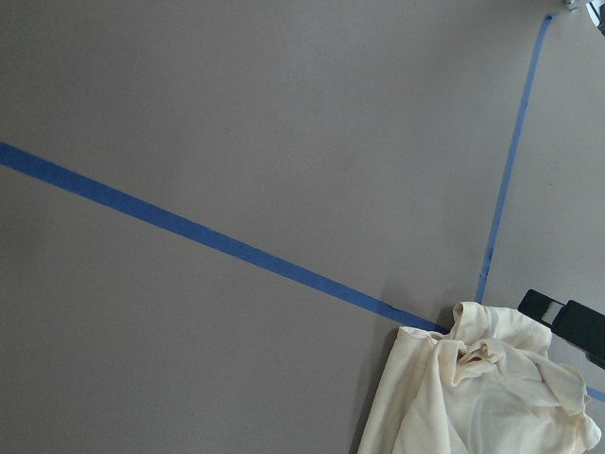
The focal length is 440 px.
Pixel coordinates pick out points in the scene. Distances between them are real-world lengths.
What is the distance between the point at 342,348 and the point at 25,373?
189mm

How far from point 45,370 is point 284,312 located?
13.4 cm

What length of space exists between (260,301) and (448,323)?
0.18 metres

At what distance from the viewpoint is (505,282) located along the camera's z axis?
1.350 feet

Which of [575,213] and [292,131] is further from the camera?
[575,213]

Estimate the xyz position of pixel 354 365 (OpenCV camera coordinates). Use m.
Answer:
(0.036, 0.097, 0.314)

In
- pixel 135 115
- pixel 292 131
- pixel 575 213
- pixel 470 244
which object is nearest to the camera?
pixel 135 115

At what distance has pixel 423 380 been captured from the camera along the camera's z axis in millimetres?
334

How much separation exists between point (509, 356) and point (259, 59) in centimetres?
31.4

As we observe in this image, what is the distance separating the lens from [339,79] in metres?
0.31

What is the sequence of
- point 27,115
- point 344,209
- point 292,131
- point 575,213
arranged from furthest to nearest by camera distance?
point 575,213
point 344,209
point 292,131
point 27,115

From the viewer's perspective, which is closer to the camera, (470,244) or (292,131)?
(292,131)

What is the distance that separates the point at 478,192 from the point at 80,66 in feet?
1.05

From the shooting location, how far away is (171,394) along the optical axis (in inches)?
9.64

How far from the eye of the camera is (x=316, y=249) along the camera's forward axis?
297mm

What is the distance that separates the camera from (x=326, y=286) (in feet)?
0.99

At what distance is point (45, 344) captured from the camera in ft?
0.70

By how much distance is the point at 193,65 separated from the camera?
0.25m

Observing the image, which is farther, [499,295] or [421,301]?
[499,295]

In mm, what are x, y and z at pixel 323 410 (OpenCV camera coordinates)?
(14, 123, 300)

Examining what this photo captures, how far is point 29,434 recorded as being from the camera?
20.9cm

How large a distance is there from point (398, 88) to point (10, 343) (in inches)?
11.67

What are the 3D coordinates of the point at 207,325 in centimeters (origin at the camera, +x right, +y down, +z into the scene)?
(-5.6, 5.6, 25.6)
